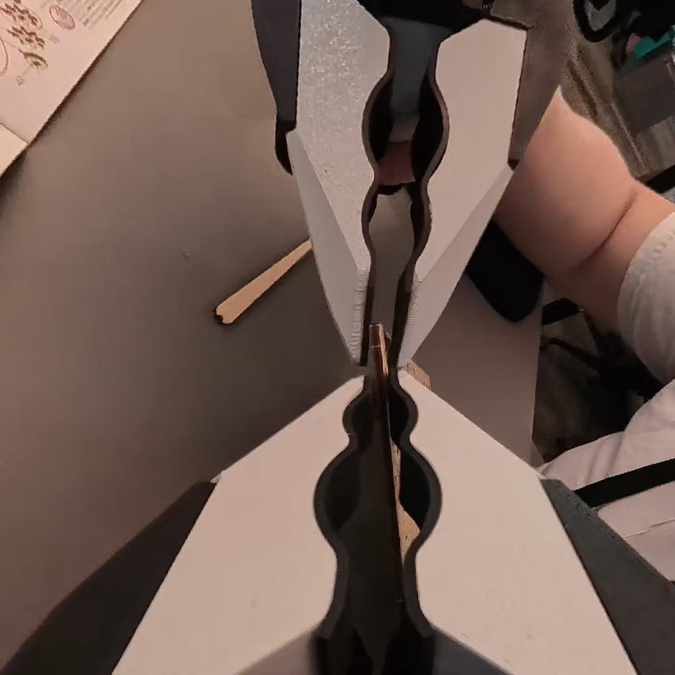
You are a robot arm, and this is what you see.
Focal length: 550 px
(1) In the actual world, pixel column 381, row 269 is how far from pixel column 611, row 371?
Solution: Taking depth into account, pixel column 381, row 269 and pixel column 611, row 371 are 209.6 cm apart.
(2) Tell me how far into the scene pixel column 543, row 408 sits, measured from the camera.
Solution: In this image, the depth of pixel column 543, row 408 is roughly 188.3 cm.
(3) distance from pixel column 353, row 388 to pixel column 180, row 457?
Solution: A string stretched from pixel column 353, row 388 to pixel column 180, row 457 would measure 11.6 cm.
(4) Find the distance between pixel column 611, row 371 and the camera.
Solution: Along the camera's viewing axis, pixel column 611, row 371 is 212.1 cm out.
